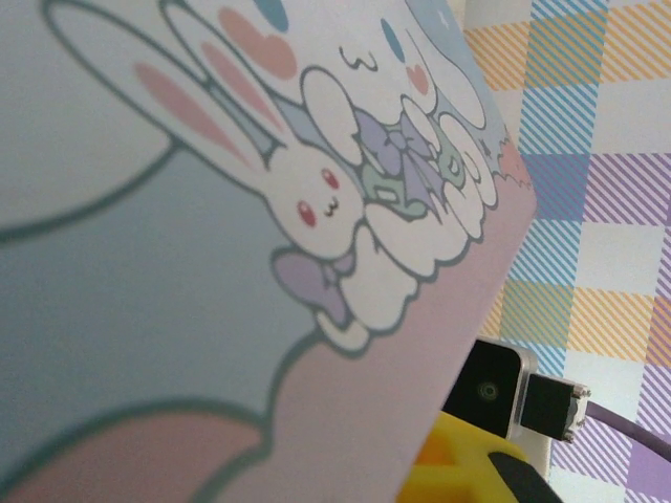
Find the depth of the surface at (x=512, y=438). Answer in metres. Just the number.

0.168

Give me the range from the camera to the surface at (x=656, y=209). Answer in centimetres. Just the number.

50.1

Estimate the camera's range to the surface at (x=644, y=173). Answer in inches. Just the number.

19.8

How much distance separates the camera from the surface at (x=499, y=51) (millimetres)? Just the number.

568

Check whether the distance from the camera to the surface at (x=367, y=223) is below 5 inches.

yes

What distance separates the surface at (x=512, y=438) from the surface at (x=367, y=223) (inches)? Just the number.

5.9

